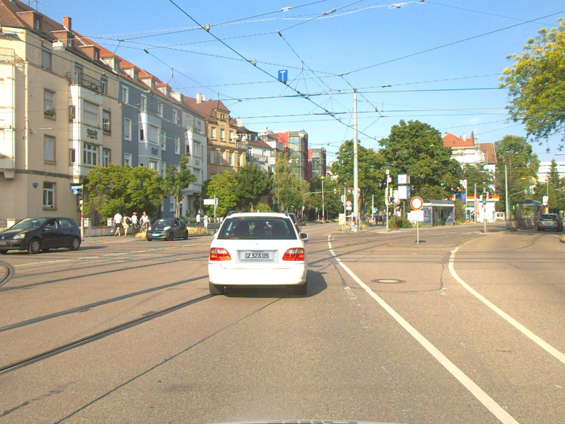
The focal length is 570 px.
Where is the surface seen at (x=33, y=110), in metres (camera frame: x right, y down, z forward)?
(-18.20, -7.05, 41.55)

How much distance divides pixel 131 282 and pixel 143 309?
379 cm

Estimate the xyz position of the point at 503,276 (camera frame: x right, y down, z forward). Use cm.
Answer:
(520, 145, 1343)

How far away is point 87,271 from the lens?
1532cm

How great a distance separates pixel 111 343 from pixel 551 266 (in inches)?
528

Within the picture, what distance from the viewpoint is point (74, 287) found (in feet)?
38.6

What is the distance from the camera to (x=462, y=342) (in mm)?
6824

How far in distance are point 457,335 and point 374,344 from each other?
1.28 m

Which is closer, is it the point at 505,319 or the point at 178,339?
the point at 178,339

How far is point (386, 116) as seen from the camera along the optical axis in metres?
24.1

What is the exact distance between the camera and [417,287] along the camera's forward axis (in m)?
11.4

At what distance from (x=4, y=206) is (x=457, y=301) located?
3817 centimetres

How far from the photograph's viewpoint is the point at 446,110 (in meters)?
22.0

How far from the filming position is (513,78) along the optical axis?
34.0 meters

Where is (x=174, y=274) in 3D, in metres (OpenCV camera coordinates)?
(-2.69, 1.48, 14.20)

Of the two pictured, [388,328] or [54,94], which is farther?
[54,94]

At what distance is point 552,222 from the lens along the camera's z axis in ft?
170

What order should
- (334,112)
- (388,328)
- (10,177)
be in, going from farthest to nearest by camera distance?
(10,177)
(334,112)
(388,328)

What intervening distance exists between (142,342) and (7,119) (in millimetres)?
37875

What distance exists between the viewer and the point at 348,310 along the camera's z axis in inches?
350

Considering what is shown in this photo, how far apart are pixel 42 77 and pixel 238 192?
2788cm

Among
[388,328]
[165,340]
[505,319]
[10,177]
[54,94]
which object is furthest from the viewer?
[54,94]
